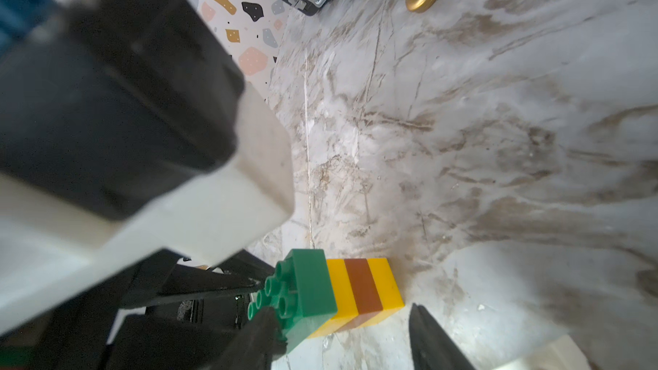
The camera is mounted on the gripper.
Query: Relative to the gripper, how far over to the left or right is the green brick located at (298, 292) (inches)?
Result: That's 0.9 in to the left.
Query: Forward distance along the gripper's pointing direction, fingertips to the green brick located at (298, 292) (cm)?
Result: I'd say 1.9 cm.
